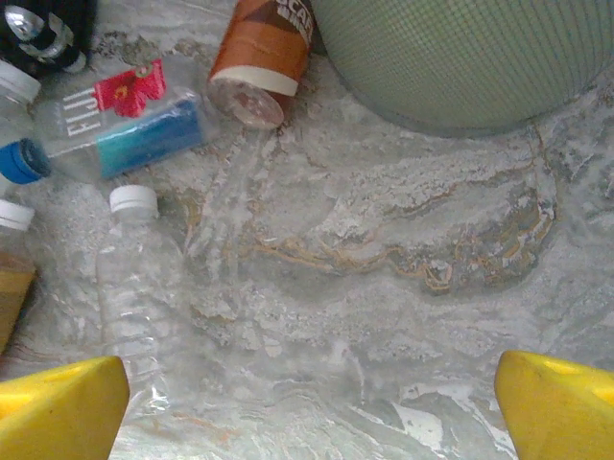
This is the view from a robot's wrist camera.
Gripper-to-bottle at (146, 114) alignment offset, please. [meters]
0.107 meters left, then 0.036 meters up
Test item: indicate whether the white cap at (127, 196) is located left or right of the gripper.
left
Measured only along the gripper's pointing direction, how far away from the fingertips is the white cap at (127, 196), in meters?
0.180 meters
How far is it, along the gripper's heading, from the fingertips to the bottle at (146, 114), in meters?
0.186 meters
